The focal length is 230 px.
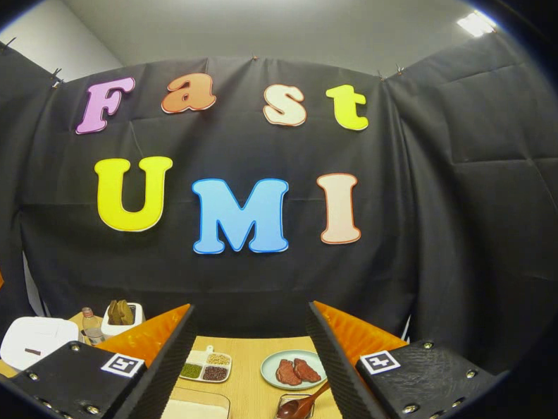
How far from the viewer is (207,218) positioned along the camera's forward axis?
78.4 cm

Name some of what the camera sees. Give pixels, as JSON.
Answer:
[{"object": "small clear holder", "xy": [290, 416]}]

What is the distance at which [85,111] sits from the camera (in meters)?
0.675

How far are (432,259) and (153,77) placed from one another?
1535mm

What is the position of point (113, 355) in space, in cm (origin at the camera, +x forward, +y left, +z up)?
(5.4, 6.4, -6.8)

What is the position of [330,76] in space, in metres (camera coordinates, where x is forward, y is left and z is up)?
(0.963, -0.291, 0.767)

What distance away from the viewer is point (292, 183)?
0.847 metres

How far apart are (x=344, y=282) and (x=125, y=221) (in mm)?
889

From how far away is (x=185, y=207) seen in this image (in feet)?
2.565

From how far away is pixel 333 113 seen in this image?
3.041 feet

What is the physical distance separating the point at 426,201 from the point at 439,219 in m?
0.106

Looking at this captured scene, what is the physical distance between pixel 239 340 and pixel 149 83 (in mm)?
1304

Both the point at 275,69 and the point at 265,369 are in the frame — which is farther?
the point at 275,69

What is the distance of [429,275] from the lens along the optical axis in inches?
28.62

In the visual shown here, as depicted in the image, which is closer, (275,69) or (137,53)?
(275,69)

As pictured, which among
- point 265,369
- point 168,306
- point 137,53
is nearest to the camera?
point 265,369

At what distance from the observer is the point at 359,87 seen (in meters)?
0.991

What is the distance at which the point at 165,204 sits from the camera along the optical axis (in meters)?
0.768
